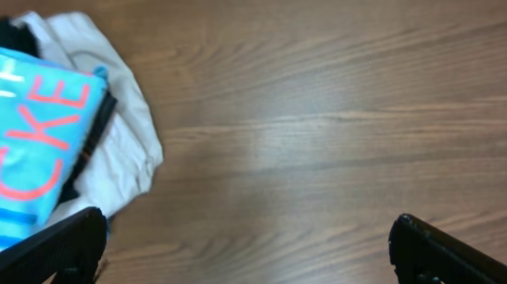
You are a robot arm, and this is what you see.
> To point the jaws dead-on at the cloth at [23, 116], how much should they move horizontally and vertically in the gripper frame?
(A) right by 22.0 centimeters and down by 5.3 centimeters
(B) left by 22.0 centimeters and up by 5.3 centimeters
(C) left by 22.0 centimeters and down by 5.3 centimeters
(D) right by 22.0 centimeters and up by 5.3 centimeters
(C)
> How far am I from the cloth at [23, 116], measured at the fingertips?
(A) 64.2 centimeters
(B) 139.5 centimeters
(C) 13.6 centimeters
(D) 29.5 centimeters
(D)
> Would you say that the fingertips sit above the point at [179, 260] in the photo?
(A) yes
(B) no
(A)
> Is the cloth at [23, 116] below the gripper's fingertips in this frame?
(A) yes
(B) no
(B)
